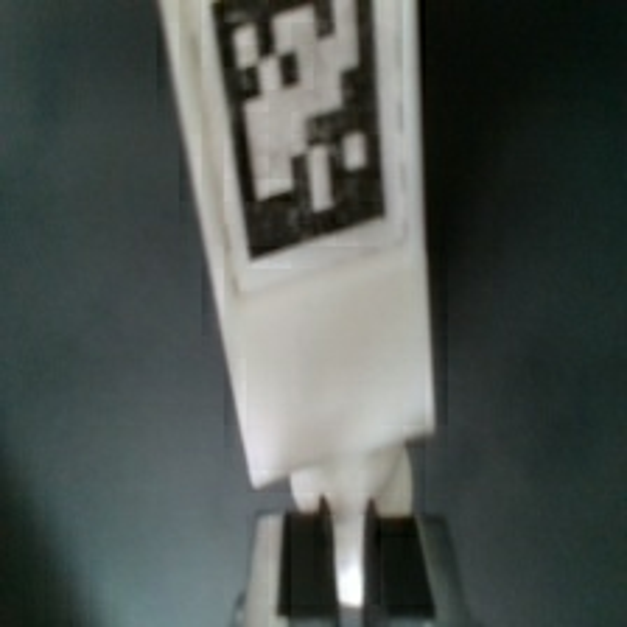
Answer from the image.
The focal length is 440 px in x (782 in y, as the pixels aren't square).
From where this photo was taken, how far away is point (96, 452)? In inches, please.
4.1
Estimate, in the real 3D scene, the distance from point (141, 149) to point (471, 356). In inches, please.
3.0
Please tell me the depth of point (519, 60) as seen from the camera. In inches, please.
3.5
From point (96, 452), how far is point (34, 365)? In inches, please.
0.7
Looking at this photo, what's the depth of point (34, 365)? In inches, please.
4.0
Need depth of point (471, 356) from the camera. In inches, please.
3.9
